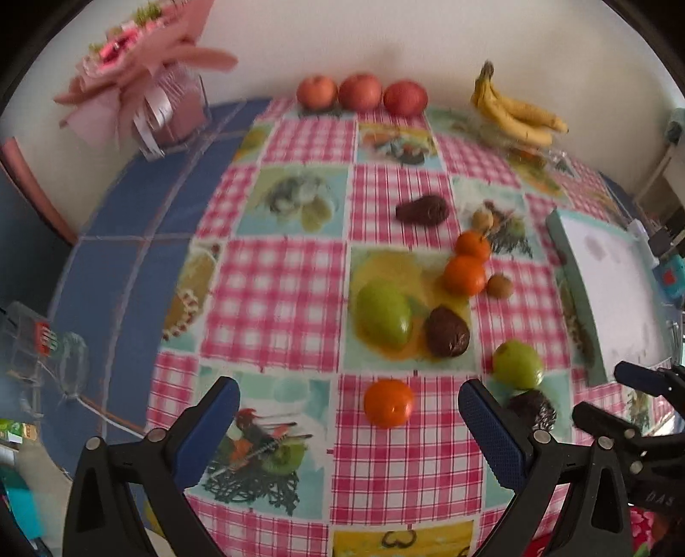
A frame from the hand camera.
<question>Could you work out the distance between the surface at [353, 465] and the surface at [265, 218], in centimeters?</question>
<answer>About 25.0 centimeters apart.</answer>
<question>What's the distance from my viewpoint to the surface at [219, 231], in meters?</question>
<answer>0.265 meters or so.</answer>
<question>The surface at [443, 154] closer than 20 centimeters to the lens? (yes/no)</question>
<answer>No</answer>
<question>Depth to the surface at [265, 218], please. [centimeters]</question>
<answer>Depth: 27.3 centimeters.</answer>
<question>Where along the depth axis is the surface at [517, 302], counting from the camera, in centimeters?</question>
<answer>Approximately 22.8 centimeters.</answer>
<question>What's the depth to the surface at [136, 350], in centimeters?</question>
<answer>Maybe 19.9 centimeters.</answer>
